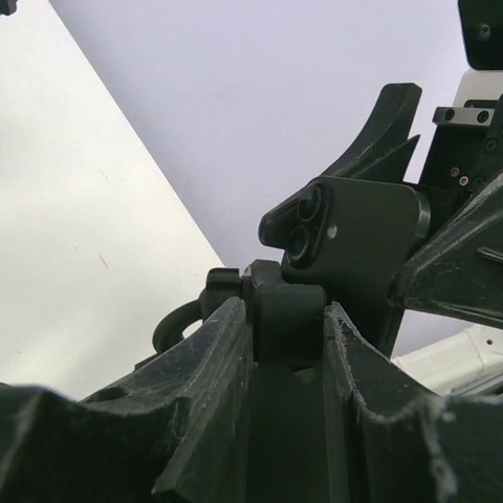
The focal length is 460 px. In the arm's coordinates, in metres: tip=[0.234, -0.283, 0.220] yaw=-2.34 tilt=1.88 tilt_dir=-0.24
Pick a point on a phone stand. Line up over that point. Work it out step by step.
Phone stand: at (282, 309)
Going straight down, the gripper lands at: (288, 307)
Offset right in the picture ≈ -0.003 m
Offset up in the picture ≈ -0.008 m
Picture right, in the arm's axes = (cos(yaw), sin(yaw)) = (cos(-2.34), sin(-2.34)) = (-0.696, -0.718)
Picture up, in the arm's axes = (-sin(yaw), cos(yaw)) = (0.718, -0.696)
Move = offset right * picture right + offset up * picture up = -0.003 * (-0.696, -0.718) + (-0.008) * (0.718, -0.696) = (-0.004, 0.008) m
Goal = tip + move = (0.234, -0.283) + (-0.004, 0.008) = (0.230, -0.275) m
Length of the move = sqrt((-0.004)^2 + 0.008^2) = 0.009 m
Lined up to begin with (within 0.02 m)? 0.009 < 0.02, so yes
